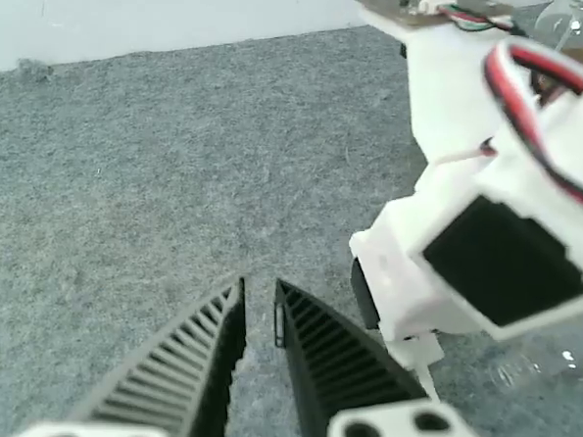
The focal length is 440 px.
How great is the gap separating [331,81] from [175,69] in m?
0.12

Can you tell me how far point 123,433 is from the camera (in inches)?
2.85

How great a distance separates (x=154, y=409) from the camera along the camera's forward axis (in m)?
0.08

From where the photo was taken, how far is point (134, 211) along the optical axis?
0.883 ft

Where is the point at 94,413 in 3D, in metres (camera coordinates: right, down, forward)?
(-0.035, 0.035, 0.079)

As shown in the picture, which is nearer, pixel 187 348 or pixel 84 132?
pixel 187 348

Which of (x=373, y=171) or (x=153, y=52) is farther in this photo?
(x=153, y=52)

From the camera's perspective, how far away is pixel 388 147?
0.28 metres

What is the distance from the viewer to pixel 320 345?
0.10 metres

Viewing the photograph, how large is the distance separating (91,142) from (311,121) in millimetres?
151

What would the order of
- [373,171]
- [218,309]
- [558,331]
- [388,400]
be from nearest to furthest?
[388,400], [218,309], [558,331], [373,171]

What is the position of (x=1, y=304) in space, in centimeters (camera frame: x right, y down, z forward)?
(-15.8, 4.7, 24.2)

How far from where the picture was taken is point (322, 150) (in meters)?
0.28

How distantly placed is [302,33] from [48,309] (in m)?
0.27

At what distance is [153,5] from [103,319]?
265 millimetres

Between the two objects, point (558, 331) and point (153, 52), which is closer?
point (558, 331)

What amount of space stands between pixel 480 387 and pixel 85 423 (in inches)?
7.06

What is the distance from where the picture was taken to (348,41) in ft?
1.13

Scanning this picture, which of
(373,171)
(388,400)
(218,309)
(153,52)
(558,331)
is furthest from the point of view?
(153,52)

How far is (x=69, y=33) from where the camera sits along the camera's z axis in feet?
1.22

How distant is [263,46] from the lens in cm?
34.9

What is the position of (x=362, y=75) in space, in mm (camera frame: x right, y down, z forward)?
(51, -103, 321)

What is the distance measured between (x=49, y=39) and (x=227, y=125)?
195mm
